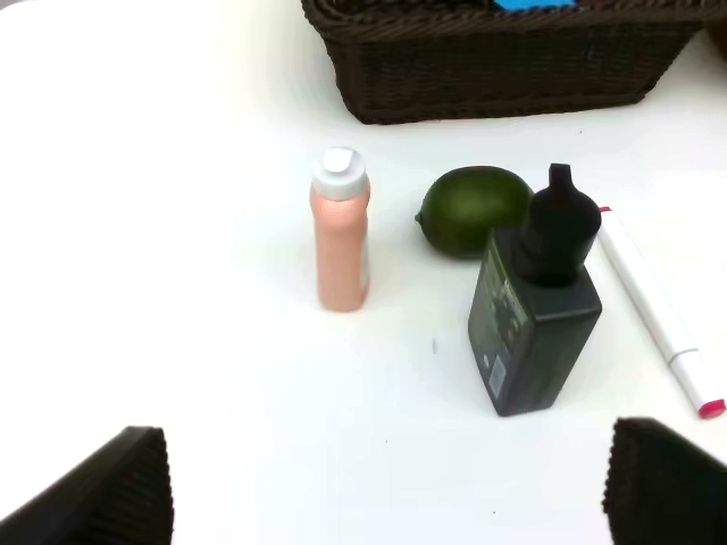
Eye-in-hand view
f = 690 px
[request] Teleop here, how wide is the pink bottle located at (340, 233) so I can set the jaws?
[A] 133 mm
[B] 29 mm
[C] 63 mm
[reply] [B]
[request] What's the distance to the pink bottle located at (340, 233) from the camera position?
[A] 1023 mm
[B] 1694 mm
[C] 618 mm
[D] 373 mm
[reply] [D]
